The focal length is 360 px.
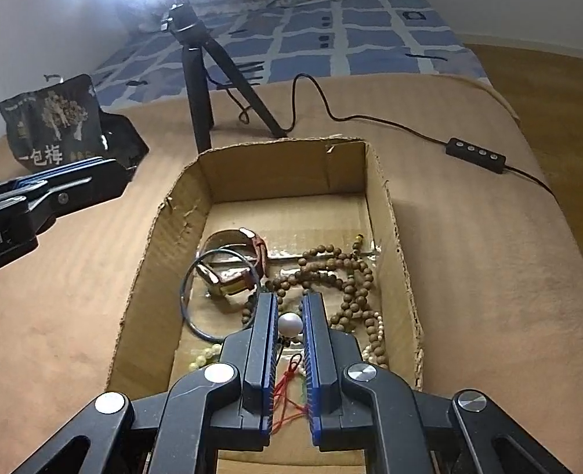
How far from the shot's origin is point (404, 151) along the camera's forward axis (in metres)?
0.38

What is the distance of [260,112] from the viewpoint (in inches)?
16.03

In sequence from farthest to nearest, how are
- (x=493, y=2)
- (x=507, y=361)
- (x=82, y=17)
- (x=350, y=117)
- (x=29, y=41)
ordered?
(x=493, y=2), (x=82, y=17), (x=29, y=41), (x=350, y=117), (x=507, y=361)

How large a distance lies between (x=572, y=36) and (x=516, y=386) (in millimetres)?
1881

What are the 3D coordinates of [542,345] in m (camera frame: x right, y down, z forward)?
(0.191, 0.086, 0.215)

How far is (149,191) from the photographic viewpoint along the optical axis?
0.40 meters

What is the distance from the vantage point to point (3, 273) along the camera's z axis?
0.35 meters

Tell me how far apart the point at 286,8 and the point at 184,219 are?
901 millimetres

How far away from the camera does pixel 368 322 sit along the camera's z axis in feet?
0.81

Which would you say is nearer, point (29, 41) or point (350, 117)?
point (350, 117)

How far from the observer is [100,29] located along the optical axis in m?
0.88

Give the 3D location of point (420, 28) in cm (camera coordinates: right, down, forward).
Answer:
(30.1, -47.5, 68.6)

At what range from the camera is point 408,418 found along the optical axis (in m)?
0.07

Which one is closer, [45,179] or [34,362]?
[45,179]

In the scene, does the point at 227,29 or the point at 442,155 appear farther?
the point at 227,29

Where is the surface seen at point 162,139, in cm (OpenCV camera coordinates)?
(-18.6, -13.9, 47.9)

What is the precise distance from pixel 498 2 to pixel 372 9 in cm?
87.4

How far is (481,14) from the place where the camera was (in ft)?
3.97

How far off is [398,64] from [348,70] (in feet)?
0.29

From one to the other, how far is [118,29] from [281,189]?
107.9cm

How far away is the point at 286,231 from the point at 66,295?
238 mm

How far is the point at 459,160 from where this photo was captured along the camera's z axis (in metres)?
0.36

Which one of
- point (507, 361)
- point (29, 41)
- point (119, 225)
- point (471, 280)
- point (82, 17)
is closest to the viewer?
point (507, 361)
